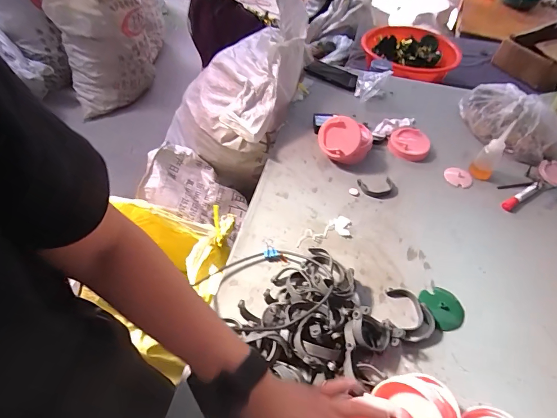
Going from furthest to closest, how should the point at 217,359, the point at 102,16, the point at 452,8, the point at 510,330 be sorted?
the point at 452,8
the point at 102,16
the point at 510,330
the point at 217,359

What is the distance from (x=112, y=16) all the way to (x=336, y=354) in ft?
6.446

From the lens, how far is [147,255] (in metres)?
0.351

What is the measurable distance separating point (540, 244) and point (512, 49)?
0.988 meters

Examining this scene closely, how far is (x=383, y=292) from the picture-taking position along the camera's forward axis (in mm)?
637

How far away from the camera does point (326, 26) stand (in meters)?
1.830

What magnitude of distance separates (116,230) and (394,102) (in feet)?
2.935

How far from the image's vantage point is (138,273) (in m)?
0.345

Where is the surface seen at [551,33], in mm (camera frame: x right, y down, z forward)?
(1032, -663, 1344)

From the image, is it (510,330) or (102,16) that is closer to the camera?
(510,330)

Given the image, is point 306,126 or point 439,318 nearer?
point 439,318

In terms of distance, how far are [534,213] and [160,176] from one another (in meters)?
0.975

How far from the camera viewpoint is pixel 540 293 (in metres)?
0.656

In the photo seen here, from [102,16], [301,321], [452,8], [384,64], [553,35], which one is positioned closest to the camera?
[301,321]

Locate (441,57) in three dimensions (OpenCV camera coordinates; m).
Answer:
(0.647, -0.603, 1.411)

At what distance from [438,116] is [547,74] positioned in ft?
2.017

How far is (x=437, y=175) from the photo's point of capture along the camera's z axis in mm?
836

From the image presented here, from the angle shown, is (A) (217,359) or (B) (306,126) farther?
(B) (306,126)

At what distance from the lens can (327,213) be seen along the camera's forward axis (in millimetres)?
746

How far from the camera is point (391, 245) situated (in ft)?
2.326

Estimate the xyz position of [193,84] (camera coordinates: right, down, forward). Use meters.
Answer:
(-0.278, -0.405, 1.158)

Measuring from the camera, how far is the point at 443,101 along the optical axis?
3.280ft

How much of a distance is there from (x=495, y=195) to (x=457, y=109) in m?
0.305
